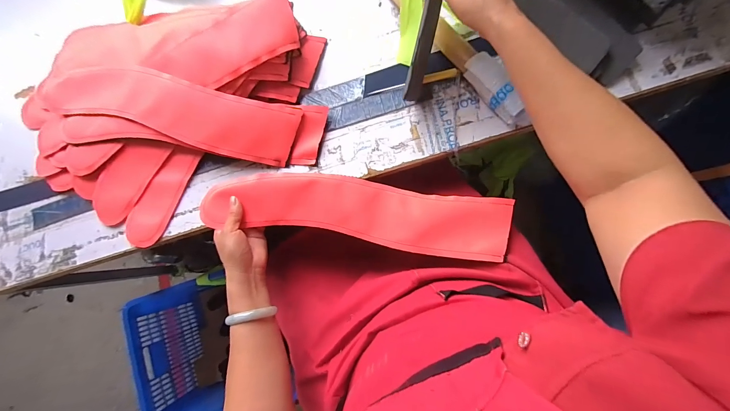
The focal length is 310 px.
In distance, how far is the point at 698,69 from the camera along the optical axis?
0.43 m

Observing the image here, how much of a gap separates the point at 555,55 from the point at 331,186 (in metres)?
0.31

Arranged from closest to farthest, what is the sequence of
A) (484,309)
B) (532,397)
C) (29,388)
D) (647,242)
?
(532,397) < (647,242) < (484,309) < (29,388)

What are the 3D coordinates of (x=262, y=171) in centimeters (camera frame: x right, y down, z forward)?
(-16.6, -5.5, 50.0)

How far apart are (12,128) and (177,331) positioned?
0.81m

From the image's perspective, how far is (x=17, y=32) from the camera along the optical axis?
0.63 m

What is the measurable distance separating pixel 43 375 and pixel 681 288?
6.723 feet

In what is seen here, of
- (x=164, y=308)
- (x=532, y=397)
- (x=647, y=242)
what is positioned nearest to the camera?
(x=532, y=397)

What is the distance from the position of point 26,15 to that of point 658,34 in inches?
44.54

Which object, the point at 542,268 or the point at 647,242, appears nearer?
the point at 647,242

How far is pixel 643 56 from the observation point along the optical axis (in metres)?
0.44

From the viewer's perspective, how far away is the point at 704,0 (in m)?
0.43

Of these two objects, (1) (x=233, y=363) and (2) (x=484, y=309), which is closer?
(2) (x=484, y=309)

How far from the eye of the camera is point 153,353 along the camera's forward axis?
1.01 m

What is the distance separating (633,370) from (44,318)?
193.1 centimetres

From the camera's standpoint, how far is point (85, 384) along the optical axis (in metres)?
1.34

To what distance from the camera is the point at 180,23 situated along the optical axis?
1.606ft

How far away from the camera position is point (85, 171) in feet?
1.71

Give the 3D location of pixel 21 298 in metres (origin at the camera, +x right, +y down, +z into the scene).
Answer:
(-1.428, 0.385, 1.289)

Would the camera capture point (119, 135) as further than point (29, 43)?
No

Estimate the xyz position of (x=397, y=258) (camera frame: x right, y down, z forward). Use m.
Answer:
(0.058, 0.094, 0.546)

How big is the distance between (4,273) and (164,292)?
1.884 ft

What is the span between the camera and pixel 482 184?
3.304 feet
